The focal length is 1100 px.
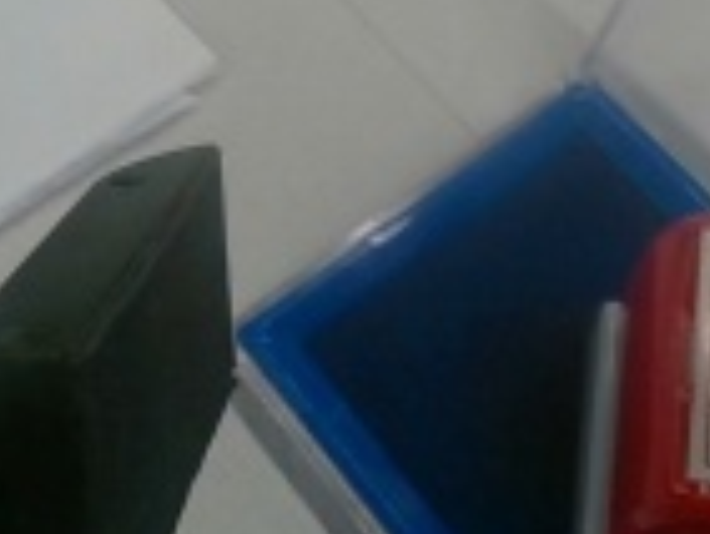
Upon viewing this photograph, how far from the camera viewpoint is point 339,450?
0.180 m

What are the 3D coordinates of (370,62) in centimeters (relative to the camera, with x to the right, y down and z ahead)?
(0.4, -4.3, 22.8)

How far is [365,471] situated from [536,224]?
0.053 m

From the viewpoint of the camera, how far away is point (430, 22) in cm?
23.1

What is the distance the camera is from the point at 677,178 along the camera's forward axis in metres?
0.195

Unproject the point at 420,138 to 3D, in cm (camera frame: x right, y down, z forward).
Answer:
(1.4, -2.6, 22.0)

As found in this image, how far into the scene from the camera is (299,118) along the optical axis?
223mm

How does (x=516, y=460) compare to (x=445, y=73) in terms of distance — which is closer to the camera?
(x=516, y=460)

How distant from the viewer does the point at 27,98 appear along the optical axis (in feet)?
0.745

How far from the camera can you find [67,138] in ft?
0.730

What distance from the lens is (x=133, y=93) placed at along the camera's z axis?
0.741 feet

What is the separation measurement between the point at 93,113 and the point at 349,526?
97 millimetres

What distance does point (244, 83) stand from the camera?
22.7 cm

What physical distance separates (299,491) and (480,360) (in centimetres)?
3.9

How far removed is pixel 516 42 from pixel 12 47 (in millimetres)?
106

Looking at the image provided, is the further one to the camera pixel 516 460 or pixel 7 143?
pixel 7 143

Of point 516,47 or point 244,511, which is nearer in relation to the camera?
point 244,511
